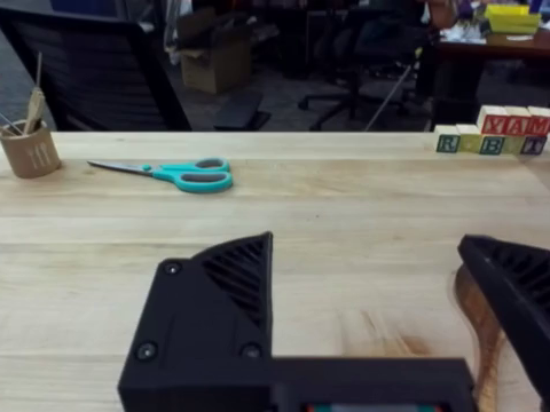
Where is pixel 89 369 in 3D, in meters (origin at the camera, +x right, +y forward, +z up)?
(-0.144, 0.323, -0.127)

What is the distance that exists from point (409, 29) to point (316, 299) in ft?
7.298

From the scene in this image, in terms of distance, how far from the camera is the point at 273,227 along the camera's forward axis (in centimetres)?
46.7

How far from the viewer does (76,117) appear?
107.1 cm

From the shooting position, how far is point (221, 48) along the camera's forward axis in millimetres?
2946

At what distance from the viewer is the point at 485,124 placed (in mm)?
580

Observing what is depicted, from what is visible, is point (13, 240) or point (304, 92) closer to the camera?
point (13, 240)

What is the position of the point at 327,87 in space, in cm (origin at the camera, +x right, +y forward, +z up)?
(39.6, 317.6, 89.9)

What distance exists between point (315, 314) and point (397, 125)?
8.086 feet

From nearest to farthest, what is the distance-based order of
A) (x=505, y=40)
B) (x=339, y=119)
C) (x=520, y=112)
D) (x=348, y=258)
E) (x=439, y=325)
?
1. (x=439, y=325)
2. (x=348, y=258)
3. (x=520, y=112)
4. (x=505, y=40)
5. (x=339, y=119)

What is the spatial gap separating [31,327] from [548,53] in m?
1.653

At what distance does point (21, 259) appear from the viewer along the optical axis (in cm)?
42.4

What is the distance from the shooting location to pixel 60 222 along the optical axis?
1.553 feet

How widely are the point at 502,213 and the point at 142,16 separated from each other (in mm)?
4185

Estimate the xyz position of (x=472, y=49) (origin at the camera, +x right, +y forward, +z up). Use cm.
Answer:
(68.2, 144.7, 54.0)

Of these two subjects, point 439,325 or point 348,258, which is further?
point 348,258

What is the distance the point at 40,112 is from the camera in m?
0.544

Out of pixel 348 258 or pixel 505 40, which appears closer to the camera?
pixel 348 258

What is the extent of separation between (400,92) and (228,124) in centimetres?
220.8

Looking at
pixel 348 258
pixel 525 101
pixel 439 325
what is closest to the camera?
pixel 439 325

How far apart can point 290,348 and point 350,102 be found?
245.0cm

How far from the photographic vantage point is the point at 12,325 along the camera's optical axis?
14.06 inches

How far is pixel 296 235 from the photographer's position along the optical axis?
0.456 m
